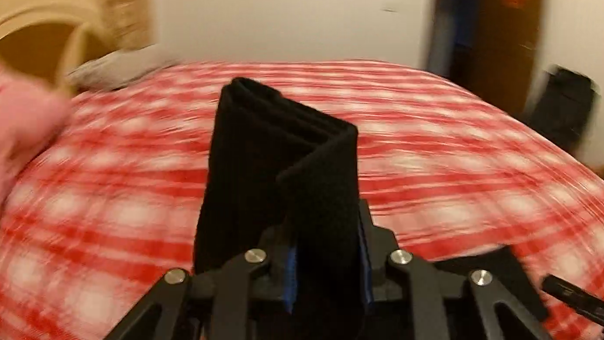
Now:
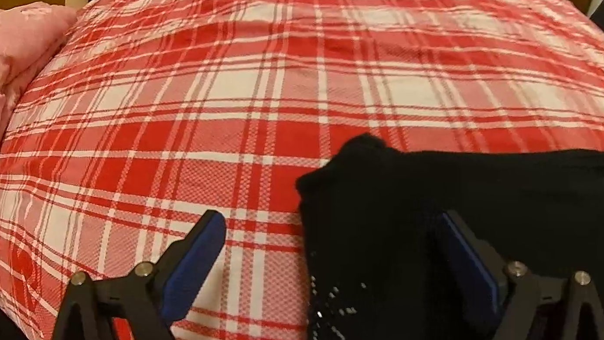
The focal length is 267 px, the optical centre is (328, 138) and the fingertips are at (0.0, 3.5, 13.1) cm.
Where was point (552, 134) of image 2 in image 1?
[455, 241]
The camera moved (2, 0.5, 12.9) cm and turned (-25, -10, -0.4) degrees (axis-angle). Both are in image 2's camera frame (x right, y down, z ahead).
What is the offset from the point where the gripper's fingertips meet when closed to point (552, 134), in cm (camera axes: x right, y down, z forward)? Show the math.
In image 1: (455, 241)
Lens distortion: too large to triangulate
Depth ≈ 17.8 cm
Right of the camera ≈ 20.2 cm
Down from the camera ≈ -0.4 cm
Offset = (right, down, depth) - fingertips = (20.2, -0.4, 17.8) - (0.0, 3.5, 13.1) = (20.2, -3.9, 4.7) cm
Between the fingers? no
